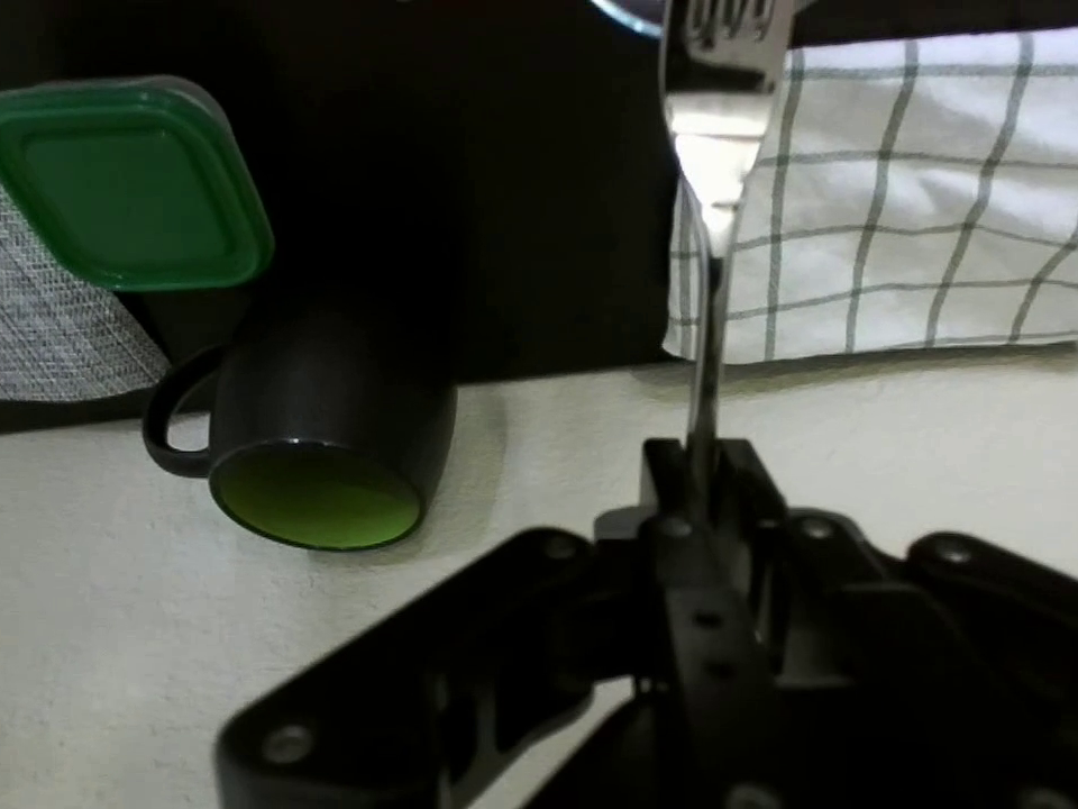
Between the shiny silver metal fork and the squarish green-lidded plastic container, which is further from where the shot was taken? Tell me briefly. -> The squarish green-lidded plastic container.
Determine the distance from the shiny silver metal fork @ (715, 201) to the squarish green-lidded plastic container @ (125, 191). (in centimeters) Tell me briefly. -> Straight line: 24.2 centimeters.
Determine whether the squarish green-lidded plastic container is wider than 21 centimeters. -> no
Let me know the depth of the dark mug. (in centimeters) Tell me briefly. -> Roughly 32.0 centimeters.
